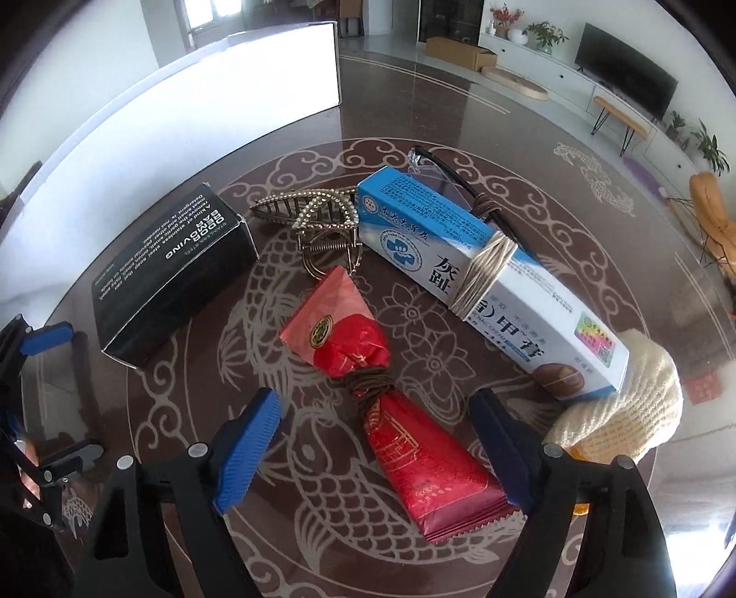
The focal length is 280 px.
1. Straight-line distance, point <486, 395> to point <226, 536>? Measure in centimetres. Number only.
10.0
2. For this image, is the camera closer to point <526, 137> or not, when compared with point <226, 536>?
no
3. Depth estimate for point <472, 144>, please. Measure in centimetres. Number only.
20.4
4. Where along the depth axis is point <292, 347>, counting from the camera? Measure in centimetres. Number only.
12.4
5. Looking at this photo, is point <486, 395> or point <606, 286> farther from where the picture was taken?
point <606, 286>
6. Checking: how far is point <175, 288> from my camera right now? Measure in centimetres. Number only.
11.3
